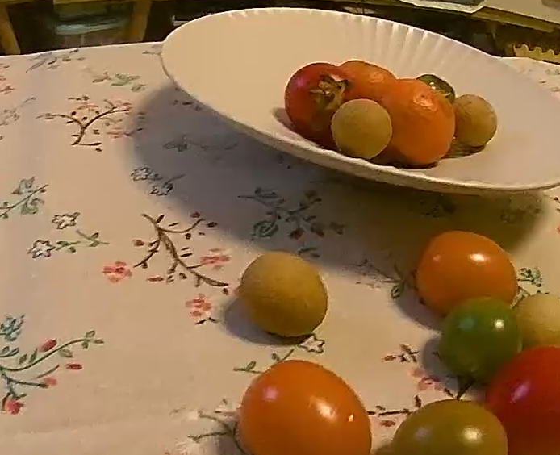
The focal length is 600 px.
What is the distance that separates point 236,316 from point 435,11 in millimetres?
1281

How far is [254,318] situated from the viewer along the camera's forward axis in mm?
187

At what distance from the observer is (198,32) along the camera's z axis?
30.8 cm

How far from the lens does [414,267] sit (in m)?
0.23

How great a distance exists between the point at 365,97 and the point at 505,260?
104mm

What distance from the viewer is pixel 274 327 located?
0.612 feet

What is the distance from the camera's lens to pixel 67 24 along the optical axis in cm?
111.7

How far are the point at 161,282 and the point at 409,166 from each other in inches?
5.23

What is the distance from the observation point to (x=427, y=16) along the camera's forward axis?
4.286 feet

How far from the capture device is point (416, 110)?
0.861 ft

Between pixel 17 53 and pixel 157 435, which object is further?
pixel 17 53

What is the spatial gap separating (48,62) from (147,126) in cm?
11.7

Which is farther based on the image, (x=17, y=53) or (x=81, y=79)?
(x=17, y=53)

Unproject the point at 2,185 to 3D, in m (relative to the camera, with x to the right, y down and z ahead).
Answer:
(-0.119, -0.021, 0.242)

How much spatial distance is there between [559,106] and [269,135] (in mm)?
187

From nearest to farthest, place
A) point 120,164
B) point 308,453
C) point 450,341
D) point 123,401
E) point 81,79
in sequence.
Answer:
point 308,453, point 123,401, point 450,341, point 120,164, point 81,79

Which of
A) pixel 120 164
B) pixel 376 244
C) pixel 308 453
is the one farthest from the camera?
pixel 120 164

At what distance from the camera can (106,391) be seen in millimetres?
163

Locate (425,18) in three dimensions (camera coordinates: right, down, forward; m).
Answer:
(0.346, -0.488, 1.310)

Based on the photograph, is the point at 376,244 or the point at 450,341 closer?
the point at 450,341

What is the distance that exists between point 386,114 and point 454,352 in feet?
0.37

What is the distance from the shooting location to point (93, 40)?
1.15 metres

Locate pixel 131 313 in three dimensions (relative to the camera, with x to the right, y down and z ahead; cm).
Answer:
(-4.8, 2.8, 19.0)
